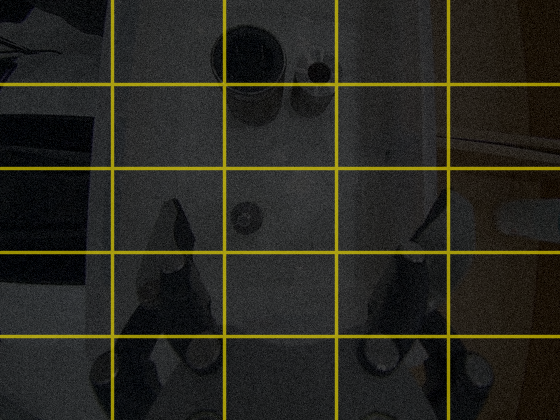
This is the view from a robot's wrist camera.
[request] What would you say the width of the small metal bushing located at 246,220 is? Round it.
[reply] 1 in
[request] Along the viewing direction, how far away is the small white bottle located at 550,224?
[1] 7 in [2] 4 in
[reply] 1
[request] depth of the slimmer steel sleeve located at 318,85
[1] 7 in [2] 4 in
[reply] 1
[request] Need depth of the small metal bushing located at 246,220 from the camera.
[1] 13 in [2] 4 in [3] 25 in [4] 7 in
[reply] 4
